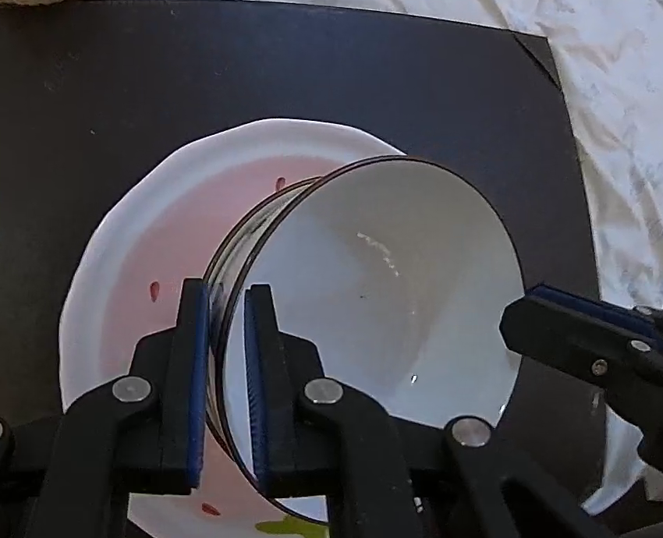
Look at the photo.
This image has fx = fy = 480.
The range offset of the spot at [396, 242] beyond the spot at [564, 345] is 35 millimeters.
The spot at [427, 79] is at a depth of 290 millimeters.
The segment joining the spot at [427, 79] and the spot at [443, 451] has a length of 263 millimeters.
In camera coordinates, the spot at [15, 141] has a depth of 184 millimeters.
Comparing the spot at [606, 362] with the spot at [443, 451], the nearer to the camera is the spot at [443, 451].
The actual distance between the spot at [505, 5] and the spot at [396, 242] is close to 284 millimeters.
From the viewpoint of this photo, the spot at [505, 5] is 335 millimeters away.
